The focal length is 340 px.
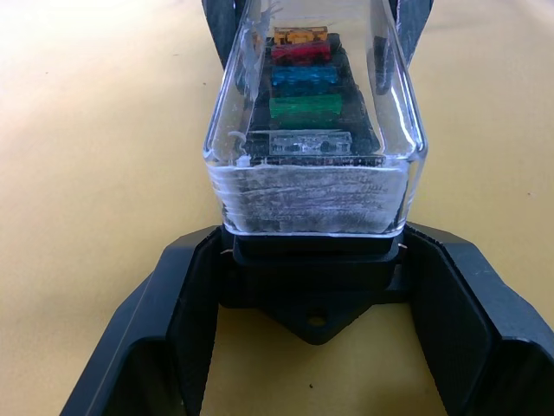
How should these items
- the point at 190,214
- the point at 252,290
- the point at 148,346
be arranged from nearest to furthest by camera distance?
the point at 148,346, the point at 252,290, the point at 190,214

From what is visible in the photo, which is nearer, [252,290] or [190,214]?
[252,290]

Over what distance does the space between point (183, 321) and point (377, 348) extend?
0.170 feet

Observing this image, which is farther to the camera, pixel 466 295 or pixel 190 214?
pixel 190 214

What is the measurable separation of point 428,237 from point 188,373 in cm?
5.9

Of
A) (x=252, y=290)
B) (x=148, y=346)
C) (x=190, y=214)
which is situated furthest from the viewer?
(x=190, y=214)

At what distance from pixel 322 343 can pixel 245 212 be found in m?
0.039

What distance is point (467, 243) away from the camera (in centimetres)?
7.3

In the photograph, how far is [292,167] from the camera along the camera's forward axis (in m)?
0.063

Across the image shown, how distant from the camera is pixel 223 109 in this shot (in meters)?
0.077

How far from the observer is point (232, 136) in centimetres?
7.1

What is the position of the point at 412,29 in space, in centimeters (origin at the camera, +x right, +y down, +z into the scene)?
(4.1, -5.3, 10.2)

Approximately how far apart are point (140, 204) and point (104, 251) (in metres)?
0.020

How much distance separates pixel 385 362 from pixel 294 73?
0.260ft

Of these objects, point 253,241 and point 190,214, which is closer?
point 253,241

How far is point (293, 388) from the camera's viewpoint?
0.083 metres

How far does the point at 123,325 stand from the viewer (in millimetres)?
60

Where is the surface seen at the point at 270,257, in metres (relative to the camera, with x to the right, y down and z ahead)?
(-0.001, 0.011, 0.077)

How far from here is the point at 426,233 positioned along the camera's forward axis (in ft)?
0.265

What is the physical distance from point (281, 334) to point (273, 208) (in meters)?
0.038

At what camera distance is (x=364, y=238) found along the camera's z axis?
0.238 ft

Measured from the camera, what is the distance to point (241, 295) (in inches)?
3.36

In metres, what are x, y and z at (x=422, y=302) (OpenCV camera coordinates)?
(0.035, 0.022, 0.081)
